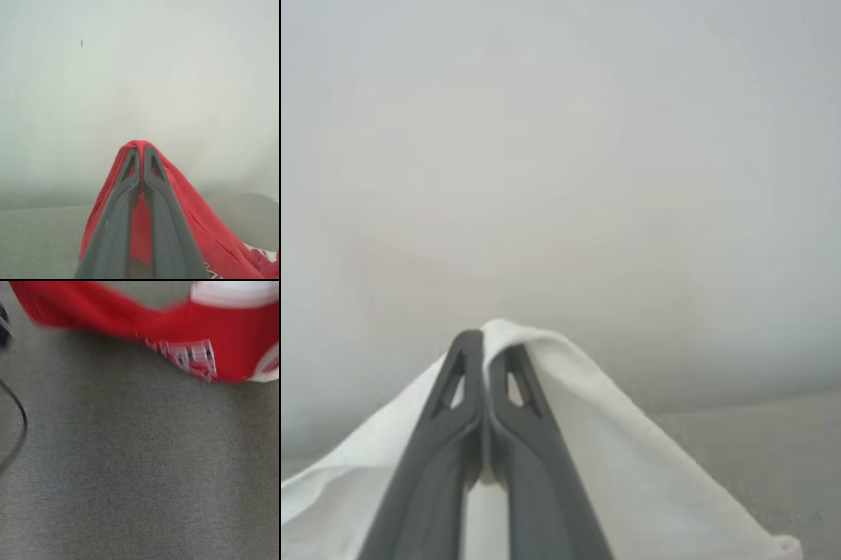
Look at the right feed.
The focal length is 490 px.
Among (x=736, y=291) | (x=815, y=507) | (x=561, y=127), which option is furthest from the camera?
(x=736, y=291)

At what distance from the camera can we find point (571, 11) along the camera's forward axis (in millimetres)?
317

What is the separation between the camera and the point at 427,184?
0.38m

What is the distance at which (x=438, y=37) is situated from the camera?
32.5 cm

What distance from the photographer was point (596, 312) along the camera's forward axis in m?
0.44

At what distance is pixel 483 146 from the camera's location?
0.36 m

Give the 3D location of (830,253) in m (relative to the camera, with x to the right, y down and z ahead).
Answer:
(0.206, -0.020, 0.406)

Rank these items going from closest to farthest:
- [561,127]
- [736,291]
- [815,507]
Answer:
[815,507] < [561,127] < [736,291]

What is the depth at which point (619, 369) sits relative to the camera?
482mm

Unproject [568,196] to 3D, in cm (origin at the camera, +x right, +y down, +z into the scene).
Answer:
(0.5, -6.3, 38.4)

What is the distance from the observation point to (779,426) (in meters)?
0.35

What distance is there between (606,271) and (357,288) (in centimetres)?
22.6

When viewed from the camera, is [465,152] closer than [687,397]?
Yes

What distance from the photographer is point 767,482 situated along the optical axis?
1.039ft

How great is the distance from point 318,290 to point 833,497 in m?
0.43

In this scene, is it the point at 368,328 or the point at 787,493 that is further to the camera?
the point at 368,328

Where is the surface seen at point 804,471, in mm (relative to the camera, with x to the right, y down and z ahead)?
(154, 122, 317)

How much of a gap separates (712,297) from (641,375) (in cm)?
10.5

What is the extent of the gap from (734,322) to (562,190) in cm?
19.4

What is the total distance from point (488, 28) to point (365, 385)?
370 millimetres

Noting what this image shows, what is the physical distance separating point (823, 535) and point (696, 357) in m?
0.20

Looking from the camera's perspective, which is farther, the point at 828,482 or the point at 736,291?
the point at 736,291

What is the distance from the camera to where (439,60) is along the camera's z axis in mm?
333
